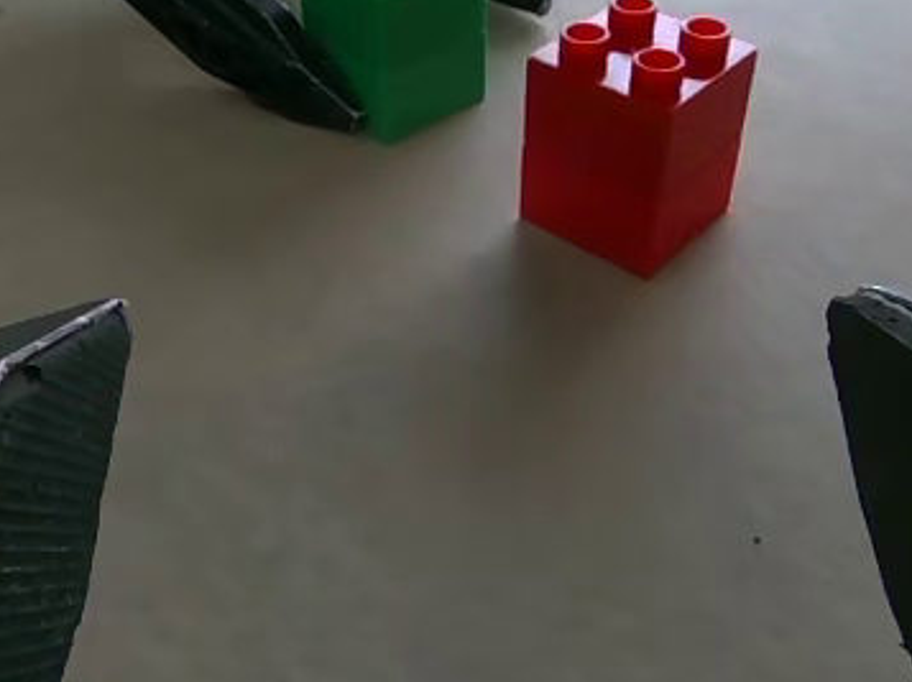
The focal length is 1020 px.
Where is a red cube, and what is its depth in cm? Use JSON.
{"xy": [639, 95], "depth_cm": 17.5}
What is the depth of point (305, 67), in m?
0.233
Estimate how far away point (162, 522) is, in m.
0.151
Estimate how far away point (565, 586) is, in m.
0.140
